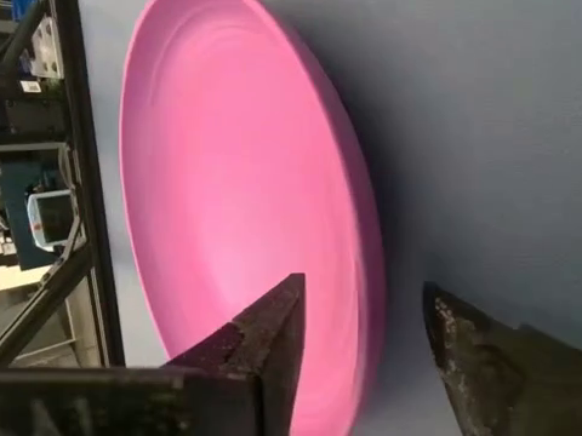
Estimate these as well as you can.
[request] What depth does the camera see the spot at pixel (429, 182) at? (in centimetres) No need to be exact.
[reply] ~10 cm
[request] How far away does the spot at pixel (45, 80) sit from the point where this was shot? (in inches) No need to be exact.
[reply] ~15 in
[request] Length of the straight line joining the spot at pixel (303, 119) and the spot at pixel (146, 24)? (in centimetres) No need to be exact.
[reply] ~11 cm
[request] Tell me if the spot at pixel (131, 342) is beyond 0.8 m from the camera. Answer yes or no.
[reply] no
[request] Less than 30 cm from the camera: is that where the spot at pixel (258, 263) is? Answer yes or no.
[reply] yes
